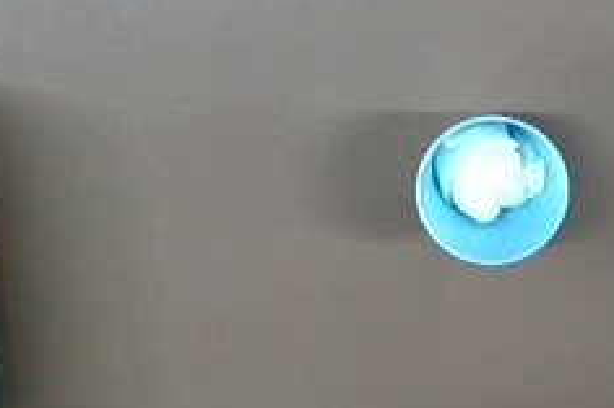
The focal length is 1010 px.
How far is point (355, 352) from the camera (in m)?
0.61
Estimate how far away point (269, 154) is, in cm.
59.4
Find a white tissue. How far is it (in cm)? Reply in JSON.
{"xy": [487, 167], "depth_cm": 55.6}
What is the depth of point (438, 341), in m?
0.61
